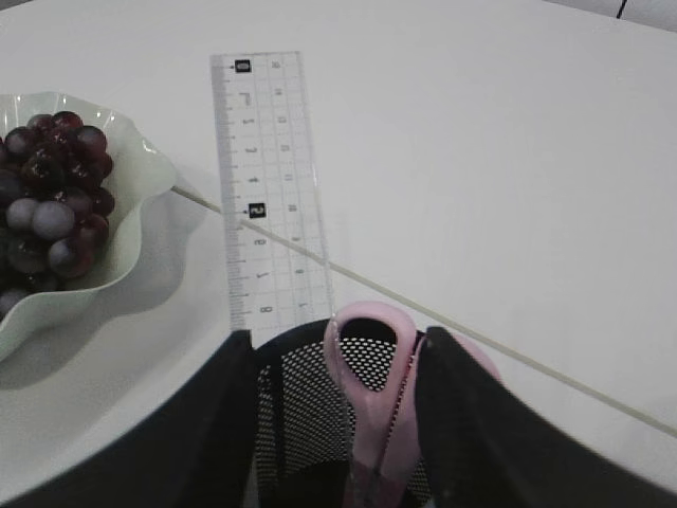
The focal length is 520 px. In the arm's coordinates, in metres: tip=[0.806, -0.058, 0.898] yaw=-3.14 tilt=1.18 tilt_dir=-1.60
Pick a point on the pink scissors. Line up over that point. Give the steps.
Pink scissors: at (370, 424)
Where the gripper would land: (312, 486)
Error right in the picture ≈ 0.015 m
Error up in the picture ≈ 0.000 m
Picture right, in the arm's axes = (cos(yaw), sin(yaw)) = (cos(-3.14), sin(-3.14)) = (-1.000, -0.002)
Picture up, in the arm's axes = (-sin(yaw), cos(yaw)) = (0.002, -1.000)
Move = error right × picture right + error up × picture up = 0.015 × (-1.000, -0.002) + 0.000 × (0.002, -1.000) = (-0.015, 0.000) m
Goal = tip + move = (0.806, -0.058) + (-0.015, 0.000) = (0.791, -0.058) m
Length of the move = √((-0.015)² + 0.000²) = 0.015 m
Lined up to begin with (within 0.02 m)? 0.015 < 0.02, so yes
